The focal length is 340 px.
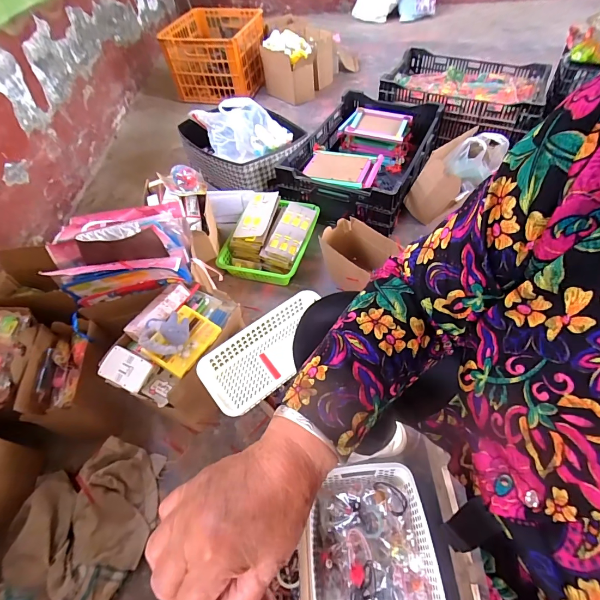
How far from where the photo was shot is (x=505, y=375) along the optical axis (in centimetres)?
23.8

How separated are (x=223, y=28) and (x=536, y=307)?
248.7 cm

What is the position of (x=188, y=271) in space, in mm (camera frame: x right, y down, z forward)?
(-237, -64, 765)

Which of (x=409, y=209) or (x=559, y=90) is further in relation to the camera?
(x=559, y=90)

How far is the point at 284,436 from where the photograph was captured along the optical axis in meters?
0.26

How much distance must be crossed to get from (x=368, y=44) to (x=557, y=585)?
2.72m

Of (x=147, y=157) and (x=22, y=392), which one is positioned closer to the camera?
(x=22, y=392)

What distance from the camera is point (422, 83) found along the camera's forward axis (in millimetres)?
1381

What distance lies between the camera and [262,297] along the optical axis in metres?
1.02

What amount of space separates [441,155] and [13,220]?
1289 millimetres

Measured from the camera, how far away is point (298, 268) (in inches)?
40.65

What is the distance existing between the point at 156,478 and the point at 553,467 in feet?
2.48

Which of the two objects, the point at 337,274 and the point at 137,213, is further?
the point at 337,274

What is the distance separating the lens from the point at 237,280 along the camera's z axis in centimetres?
103.4

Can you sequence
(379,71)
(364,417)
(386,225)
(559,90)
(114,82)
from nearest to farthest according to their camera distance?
(364,417) < (386,225) < (559,90) < (114,82) < (379,71)

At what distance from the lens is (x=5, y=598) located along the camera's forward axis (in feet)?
1.76

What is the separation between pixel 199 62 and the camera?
1.76 meters

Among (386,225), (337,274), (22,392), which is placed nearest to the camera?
(22,392)

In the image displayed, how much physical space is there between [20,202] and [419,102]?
1428 millimetres

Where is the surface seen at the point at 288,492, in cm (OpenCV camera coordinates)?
(-0.6, 12.7, 23.3)

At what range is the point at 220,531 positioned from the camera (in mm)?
213

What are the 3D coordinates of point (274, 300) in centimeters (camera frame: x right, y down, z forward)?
(-7.0, -0.3, 101.9)

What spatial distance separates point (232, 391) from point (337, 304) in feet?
1.04
